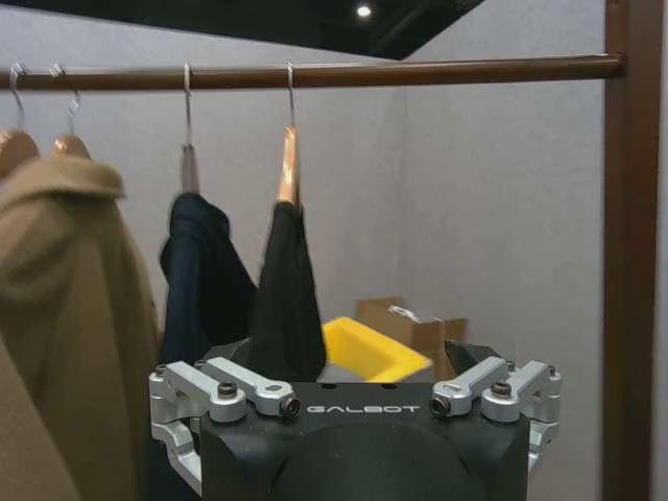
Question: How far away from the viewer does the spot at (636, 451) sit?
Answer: That's 419 mm.

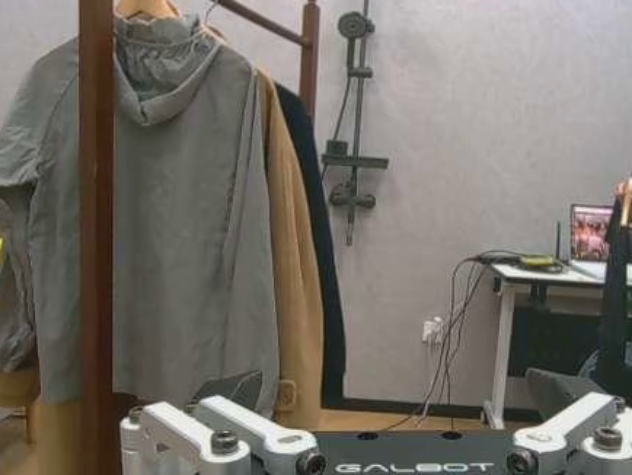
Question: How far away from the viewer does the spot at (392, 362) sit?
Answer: That's 2563 mm.

